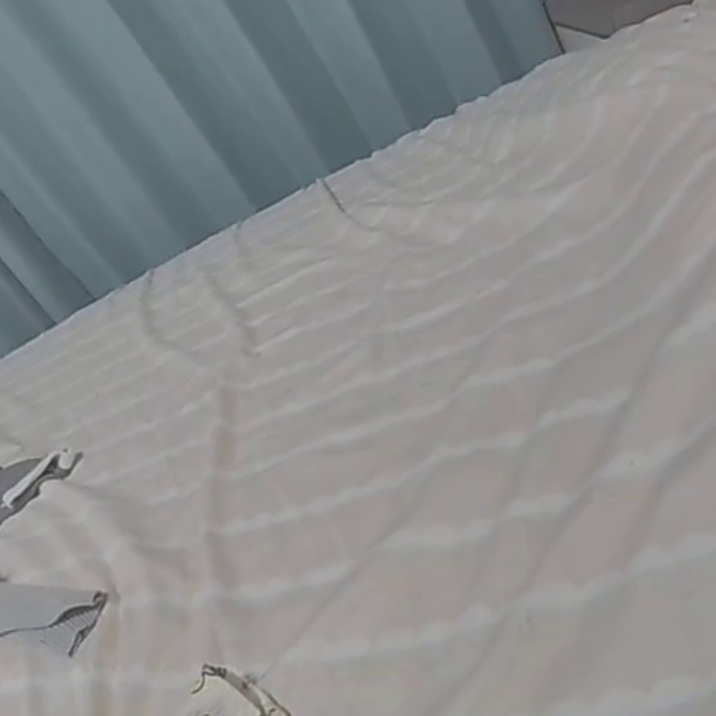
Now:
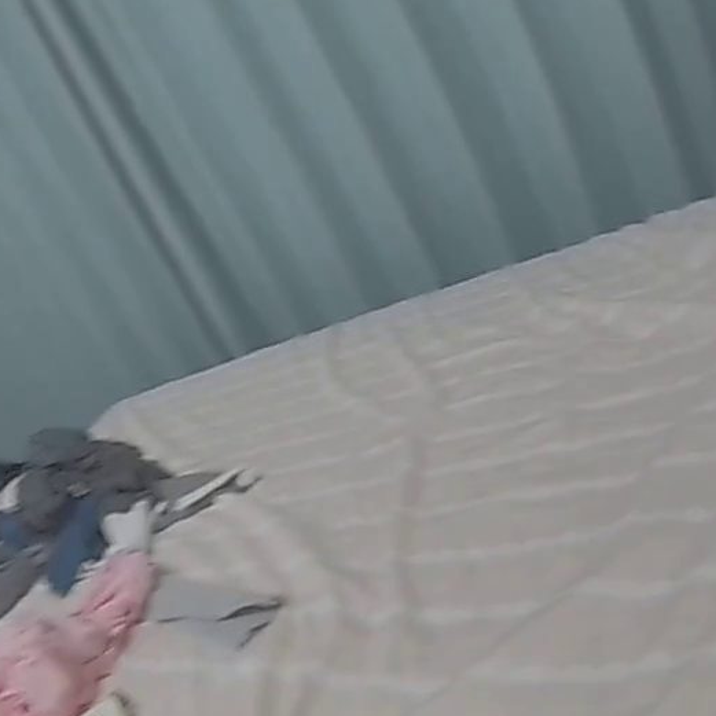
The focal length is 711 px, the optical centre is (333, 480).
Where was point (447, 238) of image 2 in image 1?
[257, 165]
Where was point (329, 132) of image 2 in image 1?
[114, 71]
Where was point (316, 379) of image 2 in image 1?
[132, 338]
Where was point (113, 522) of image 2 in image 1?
out of view
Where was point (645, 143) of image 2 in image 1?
[451, 38]
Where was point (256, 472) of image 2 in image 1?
[76, 451]
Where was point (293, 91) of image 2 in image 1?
[69, 33]
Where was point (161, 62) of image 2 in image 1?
out of view
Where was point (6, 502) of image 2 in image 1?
out of view
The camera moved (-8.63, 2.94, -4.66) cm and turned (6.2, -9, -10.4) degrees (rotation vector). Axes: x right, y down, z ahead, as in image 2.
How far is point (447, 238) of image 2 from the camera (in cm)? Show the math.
Match in image 1: (257, 165)
Lens distortion: too large to triangulate
Depth by eye ≈ 162.6 cm
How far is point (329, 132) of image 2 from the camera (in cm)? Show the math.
Match in image 1: (114, 71)
Lens distortion: too large to triangulate
Depth by eye ≈ 155.5 cm
